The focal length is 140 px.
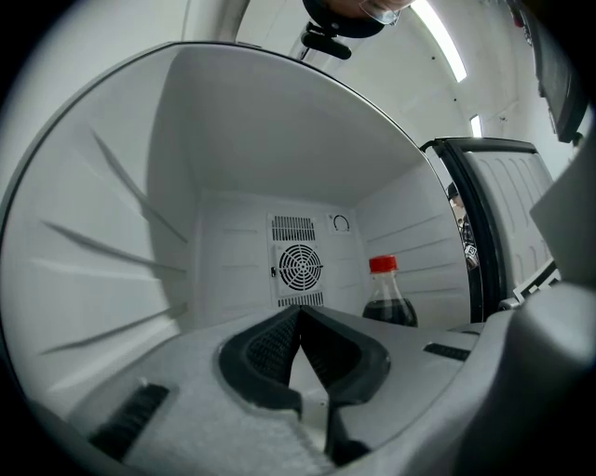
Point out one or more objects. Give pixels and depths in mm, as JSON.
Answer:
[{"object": "round fan grille", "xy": [300, 267], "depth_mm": 238}]

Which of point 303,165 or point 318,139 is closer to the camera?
point 318,139

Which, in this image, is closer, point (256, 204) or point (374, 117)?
point (374, 117)

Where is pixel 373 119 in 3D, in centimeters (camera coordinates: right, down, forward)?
(8.7, -13.5, 12.0)

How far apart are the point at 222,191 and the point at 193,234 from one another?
0.083 m

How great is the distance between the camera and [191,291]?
6.10 inches

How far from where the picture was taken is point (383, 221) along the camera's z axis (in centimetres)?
26.5

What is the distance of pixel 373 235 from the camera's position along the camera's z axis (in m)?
0.287

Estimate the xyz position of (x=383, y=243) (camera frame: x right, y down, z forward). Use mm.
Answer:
(179, 13, 267)

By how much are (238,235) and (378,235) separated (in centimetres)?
27.3

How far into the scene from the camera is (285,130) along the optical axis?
13.2cm

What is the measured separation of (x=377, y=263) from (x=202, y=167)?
23.6 cm

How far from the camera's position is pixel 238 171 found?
0.586ft

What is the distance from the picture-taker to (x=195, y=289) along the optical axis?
163 mm

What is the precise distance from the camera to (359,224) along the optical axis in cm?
31.9

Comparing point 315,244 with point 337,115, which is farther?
point 315,244

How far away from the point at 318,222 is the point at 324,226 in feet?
0.048

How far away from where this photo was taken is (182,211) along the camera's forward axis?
0.441 feet
